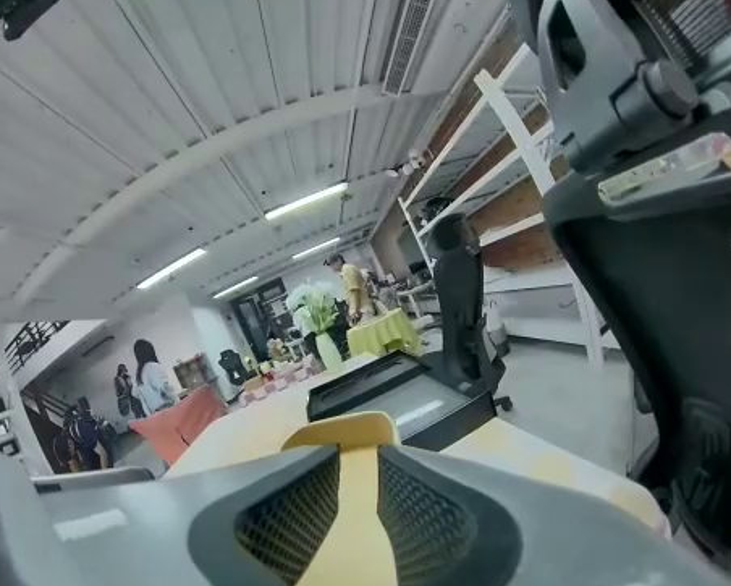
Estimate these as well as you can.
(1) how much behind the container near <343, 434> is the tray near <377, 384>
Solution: 0.21m
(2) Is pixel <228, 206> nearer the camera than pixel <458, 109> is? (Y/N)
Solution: N
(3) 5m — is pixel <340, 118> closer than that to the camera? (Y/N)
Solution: Y
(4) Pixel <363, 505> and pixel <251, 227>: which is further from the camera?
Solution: pixel <251, 227>
